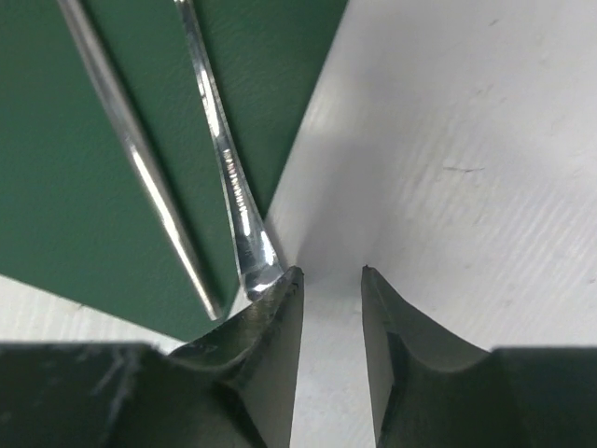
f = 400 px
From where the picture was taken, the silver handle at (224, 159) is about 0.143 m away.
Of the spot at (30, 382) and the bare bench at (518, 140), the camera is farther from the bare bench at (518, 140).
The camera's distance to the spot at (303, 347) comes out to 0.166 m.
